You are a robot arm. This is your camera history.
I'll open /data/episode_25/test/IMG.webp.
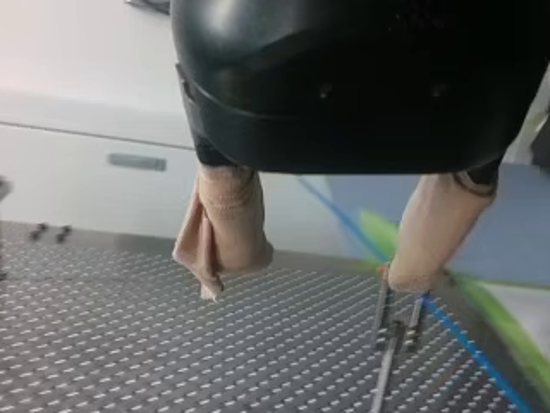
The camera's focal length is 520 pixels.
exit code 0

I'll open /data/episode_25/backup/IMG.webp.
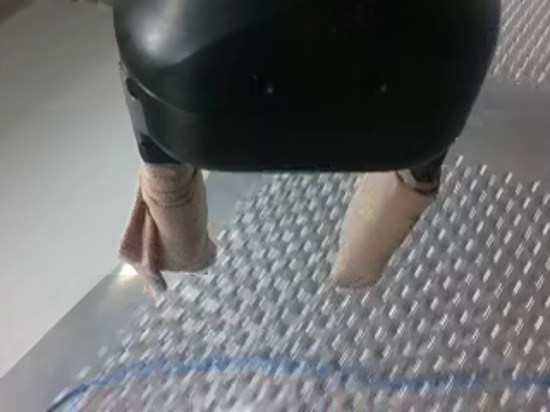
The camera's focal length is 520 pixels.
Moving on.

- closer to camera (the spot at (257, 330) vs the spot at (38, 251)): the spot at (257, 330)
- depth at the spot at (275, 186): 45 cm
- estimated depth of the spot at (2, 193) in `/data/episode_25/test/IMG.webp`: 50 cm
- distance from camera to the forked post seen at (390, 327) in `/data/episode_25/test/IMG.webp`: 33 cm
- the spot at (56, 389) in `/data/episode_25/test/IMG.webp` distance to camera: 41 cm
